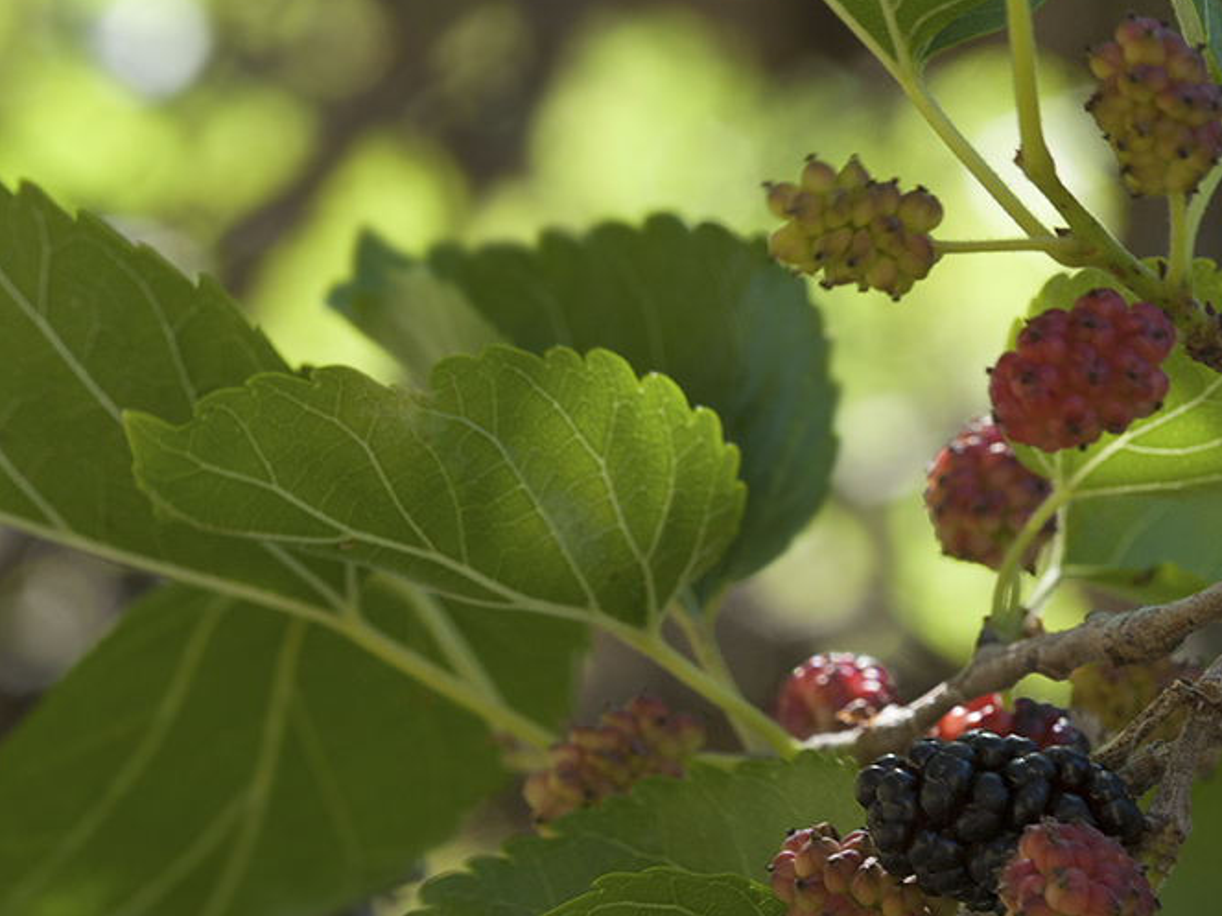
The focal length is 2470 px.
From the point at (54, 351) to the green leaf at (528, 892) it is 2.3in.
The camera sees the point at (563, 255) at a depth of 9.1in.
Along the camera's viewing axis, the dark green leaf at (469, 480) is 7.0in out.
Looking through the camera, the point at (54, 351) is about 7.8in away.
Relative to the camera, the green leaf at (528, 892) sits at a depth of 7.2in.
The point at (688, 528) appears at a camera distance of 7.4in.
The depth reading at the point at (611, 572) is 7.4in.
